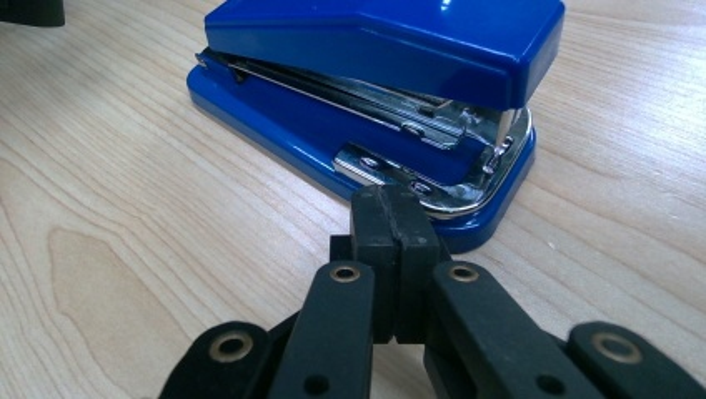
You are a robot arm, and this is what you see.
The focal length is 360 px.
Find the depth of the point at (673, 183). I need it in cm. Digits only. 11
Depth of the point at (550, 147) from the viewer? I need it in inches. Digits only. 5
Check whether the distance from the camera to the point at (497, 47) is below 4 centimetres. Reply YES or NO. NO
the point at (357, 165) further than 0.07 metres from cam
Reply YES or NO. YES
